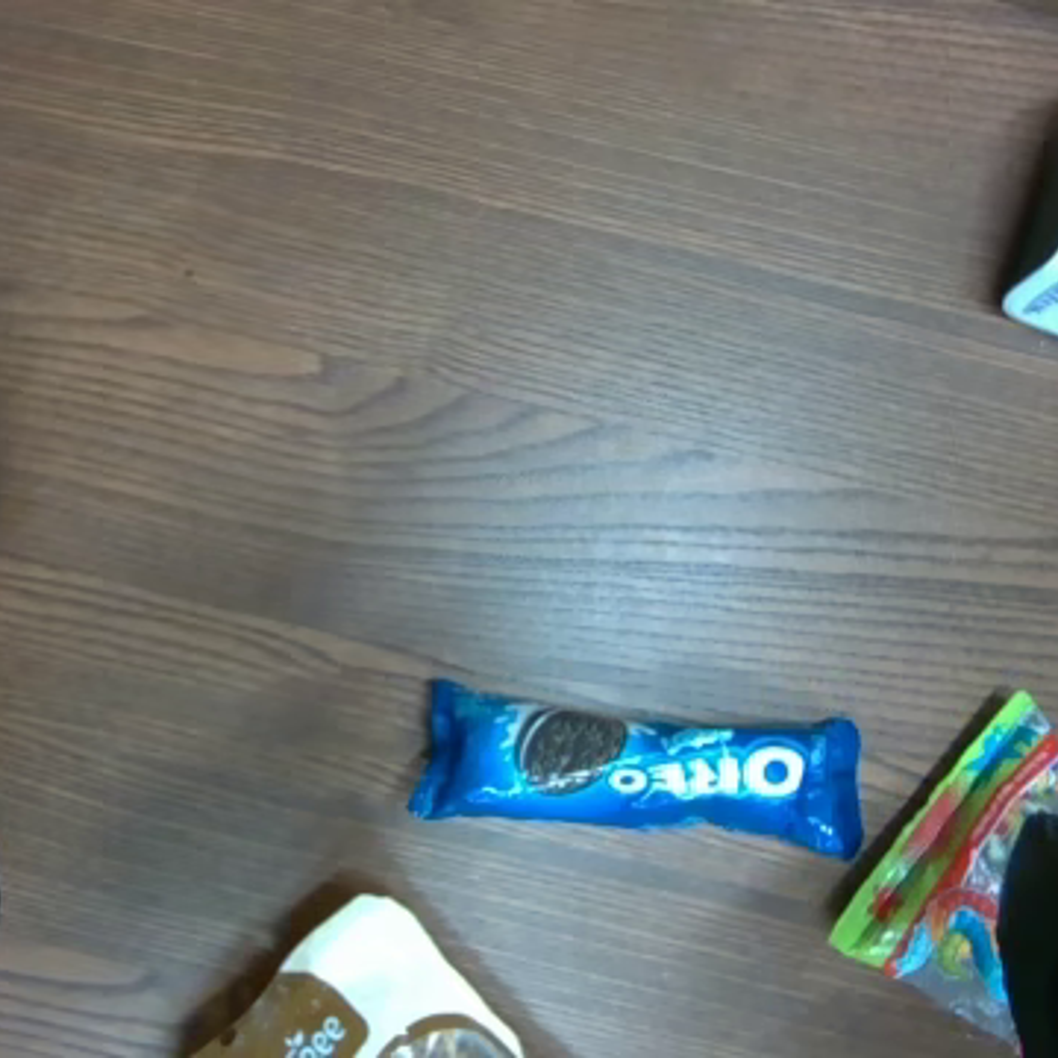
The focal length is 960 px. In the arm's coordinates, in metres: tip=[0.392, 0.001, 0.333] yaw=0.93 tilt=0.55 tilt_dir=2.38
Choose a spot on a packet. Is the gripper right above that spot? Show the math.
Packet: pixel (527, 762)
Going straight down, the gripper lands at: (424, 670)
Offset right in the picture ≈ 0.043 m
Offset up in the picture ≈ -0.036 m
Picture right, in the arm's axes = (cos(yaw), sin(yaw)) = (cos(0.93), sin(0.93)) = (0.598, 0.802)
Picture up, in the arm's axes = (-sin(yaw), cos(yaw)) = (-0.802, 0.598)
Move = offset right × picture right + offset up × picture up = 0.043 × (0.598, 0.802) + (-0.036) × (-0.802, 0.598) = (0.055, 0.013) m
Goal = tip + move = (0.392, 0.001) + (0.055, 0.013) = (0.447, 0.014) m
Length of the move = √(0.055² + 0.013²) = 0.057 m
Lined up (within 0.02 m)? 0.057 ≥ 0.02, so no
